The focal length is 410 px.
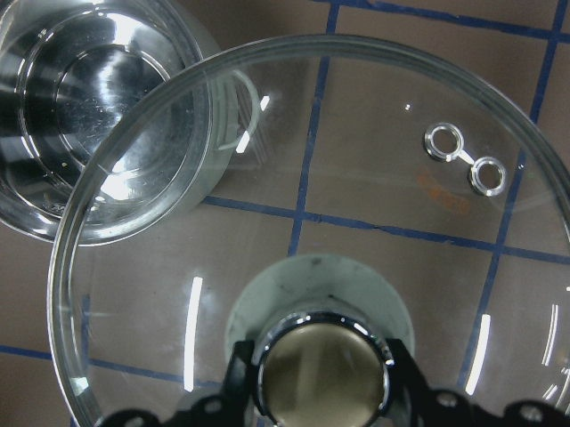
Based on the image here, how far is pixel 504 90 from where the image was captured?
449 millimetres

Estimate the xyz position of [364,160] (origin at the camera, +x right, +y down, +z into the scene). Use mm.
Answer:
(84, -57, 449)

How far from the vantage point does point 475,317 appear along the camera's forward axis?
47.7 centimetres

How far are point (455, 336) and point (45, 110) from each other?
51.2 cm

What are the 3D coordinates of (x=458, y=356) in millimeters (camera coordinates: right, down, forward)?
(200, 167, 483)

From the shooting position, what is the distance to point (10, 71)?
395mm

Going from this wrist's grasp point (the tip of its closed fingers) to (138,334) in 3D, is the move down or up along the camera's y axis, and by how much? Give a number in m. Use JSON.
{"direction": "down", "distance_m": 0.076}

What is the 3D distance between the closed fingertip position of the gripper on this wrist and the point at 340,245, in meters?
0.327

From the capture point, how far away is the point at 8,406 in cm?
54.6

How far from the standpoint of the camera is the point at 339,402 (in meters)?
0.124

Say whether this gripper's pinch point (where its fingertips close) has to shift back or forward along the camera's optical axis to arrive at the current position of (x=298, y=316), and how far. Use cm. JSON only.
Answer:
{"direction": "back", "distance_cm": 2.8}

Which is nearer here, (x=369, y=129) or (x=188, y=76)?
(x=188, y=76)

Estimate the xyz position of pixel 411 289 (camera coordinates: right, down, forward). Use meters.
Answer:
(0.144, 0.088, 0.482)

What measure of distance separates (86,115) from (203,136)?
0.535ft

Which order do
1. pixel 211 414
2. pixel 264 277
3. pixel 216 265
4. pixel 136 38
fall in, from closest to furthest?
pixel 211 414
pixel 264 277
pixel 136 38
pixel 216 265

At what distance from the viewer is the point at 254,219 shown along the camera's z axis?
0.486m

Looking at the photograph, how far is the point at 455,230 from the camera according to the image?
1.528ft

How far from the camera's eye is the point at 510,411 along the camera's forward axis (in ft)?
0.340

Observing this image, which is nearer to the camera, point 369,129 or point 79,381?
point 79,381

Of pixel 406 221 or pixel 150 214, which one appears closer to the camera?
pixel 150 214

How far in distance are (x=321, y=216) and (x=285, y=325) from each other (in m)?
0.357

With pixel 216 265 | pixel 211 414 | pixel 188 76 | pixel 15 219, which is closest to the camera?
pixel 211 414

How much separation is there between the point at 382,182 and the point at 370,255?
87 millimetres

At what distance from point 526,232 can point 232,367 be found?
16.63 inches

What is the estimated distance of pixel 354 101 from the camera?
422 mm

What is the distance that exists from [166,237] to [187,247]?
0.025 metres

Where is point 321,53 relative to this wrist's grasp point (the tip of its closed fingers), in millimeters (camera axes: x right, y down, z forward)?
(3, -126, 17)
